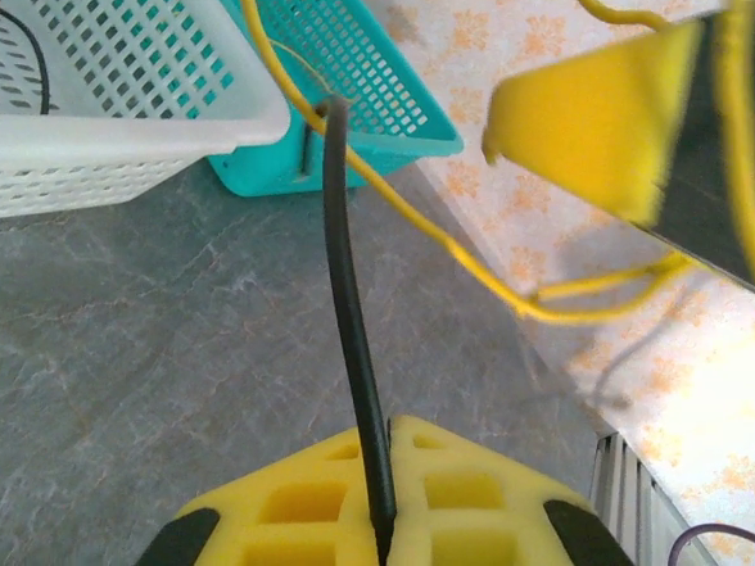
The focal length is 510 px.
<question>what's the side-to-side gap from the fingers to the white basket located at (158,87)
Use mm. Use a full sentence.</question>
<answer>The side-to-side move that centers the gripper on the white basket is 136 mm left.</answer>
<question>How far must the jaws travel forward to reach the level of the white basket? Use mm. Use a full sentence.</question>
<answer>The forward distance from the fingertips along the gripper's axis to the white basket is 230 mm.</answer>
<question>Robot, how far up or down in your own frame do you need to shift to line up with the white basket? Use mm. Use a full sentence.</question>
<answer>For the arm to point straight at the white basket, its up/down shift in the gripper's own frame is 35 mm up.</answer>
